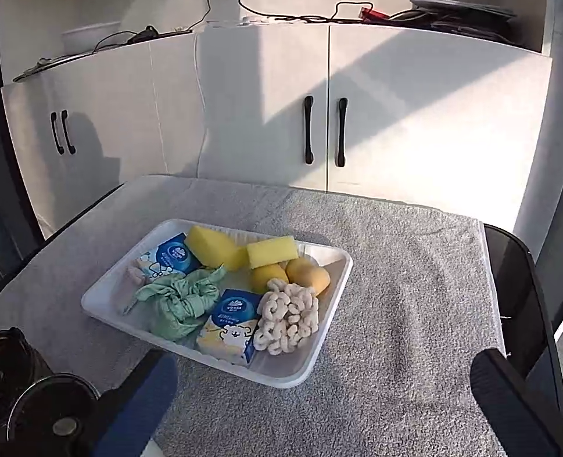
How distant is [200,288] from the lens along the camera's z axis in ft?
1.21

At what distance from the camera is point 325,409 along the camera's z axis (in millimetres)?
275

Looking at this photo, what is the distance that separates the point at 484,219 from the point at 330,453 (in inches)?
21.49

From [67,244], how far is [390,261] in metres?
0.51

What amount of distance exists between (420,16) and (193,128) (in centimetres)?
52.8

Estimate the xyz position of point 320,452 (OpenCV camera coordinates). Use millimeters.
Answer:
(27, 177, 240)

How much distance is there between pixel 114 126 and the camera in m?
0.81

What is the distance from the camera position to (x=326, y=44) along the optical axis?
55.4 centimetres

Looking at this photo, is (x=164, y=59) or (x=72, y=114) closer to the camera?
(x=164, y=59)

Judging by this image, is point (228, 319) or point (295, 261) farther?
point (295, 261)

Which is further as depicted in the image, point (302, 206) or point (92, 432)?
point (302, 206)

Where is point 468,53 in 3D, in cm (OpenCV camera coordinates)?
(29.5, -29.4, 47.3)

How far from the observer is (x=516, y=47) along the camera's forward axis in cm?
44.0

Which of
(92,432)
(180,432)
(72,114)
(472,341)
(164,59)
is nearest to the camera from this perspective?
(92,432)

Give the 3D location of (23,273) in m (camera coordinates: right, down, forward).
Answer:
(-0.421, 0.064, 0.462)

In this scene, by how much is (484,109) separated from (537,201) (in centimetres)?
20.7

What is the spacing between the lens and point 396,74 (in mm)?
538

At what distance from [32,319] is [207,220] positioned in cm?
30.8

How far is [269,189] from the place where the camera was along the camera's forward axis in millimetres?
632

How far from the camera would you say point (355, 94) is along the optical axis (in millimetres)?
584

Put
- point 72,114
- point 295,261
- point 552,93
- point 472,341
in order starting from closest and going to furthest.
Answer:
point 472,341, point 295,261, point 552,93, point 72,114

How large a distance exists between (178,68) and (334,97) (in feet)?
1.10

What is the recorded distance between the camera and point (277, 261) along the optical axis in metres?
0.37
